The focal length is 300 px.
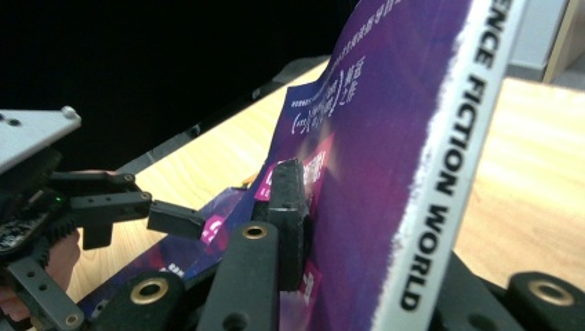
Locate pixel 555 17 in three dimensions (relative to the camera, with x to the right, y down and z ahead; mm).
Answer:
(969, -545, 1095)

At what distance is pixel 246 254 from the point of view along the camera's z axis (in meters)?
0.07

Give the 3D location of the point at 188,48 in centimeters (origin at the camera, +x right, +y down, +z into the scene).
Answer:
(-43.3, -49.0, 125.3)

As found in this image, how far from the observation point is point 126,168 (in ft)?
4.54

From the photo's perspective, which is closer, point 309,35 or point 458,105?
point 458,105

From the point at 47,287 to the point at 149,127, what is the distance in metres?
1.28

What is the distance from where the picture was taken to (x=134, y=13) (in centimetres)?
106.5

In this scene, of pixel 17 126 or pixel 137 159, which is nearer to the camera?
pixel 17 126

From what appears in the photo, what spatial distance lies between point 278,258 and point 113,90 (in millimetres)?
1304

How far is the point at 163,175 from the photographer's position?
369 mm

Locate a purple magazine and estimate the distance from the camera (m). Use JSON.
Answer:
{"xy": [385, 124], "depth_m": 0.058}

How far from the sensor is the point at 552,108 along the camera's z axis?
297 millimetres

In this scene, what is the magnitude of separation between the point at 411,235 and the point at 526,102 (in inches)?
14.25

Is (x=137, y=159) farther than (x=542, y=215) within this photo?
Yes

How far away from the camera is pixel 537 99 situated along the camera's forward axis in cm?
31.2

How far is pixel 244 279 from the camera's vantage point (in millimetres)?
58

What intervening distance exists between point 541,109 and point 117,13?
1.22 meters

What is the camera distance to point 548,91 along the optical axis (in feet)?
1.04
